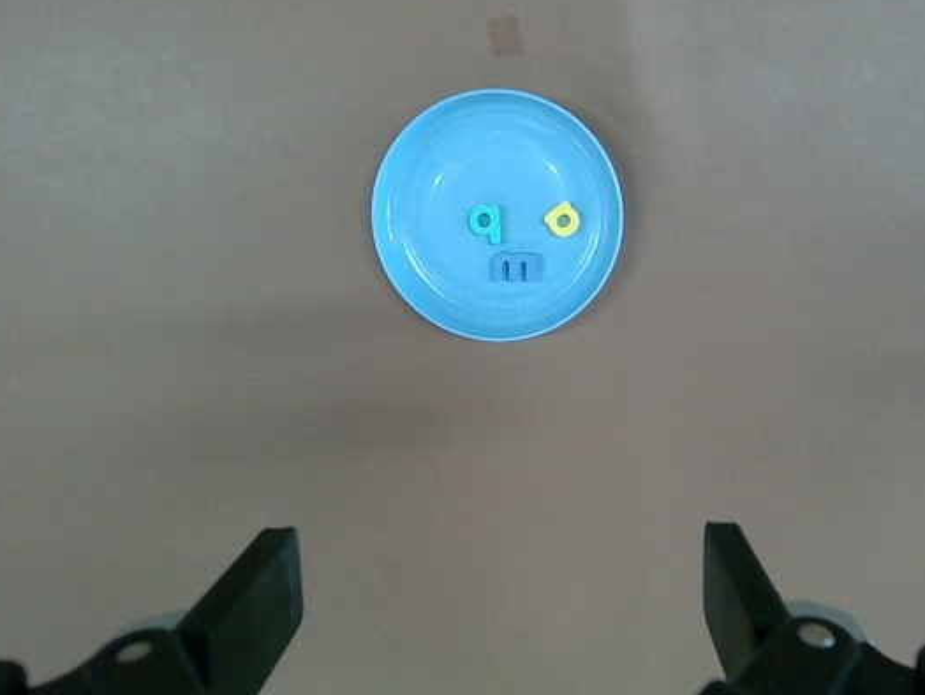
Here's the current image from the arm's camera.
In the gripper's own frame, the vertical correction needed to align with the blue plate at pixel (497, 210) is 8.3 cm up.
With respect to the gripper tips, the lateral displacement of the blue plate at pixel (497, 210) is 3.1 cm left.
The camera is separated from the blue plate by 55.2 cm.
